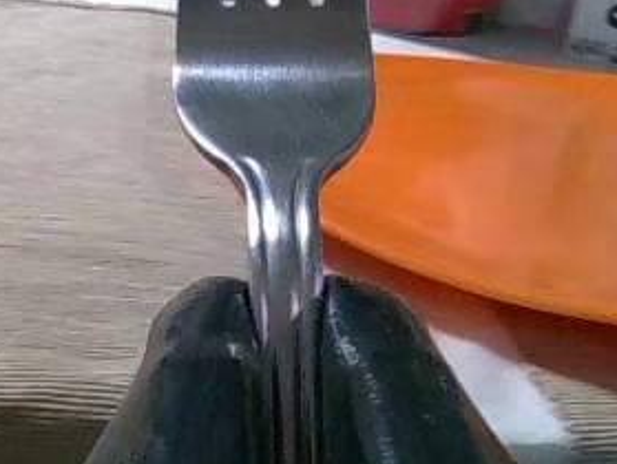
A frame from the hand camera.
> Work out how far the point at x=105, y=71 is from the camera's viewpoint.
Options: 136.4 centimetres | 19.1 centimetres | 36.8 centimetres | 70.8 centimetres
36.8 centimetres
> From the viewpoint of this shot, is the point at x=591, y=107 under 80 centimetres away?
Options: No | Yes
Yes
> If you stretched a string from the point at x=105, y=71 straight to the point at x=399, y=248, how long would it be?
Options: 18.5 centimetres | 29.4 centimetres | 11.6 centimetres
18.5 centimetres
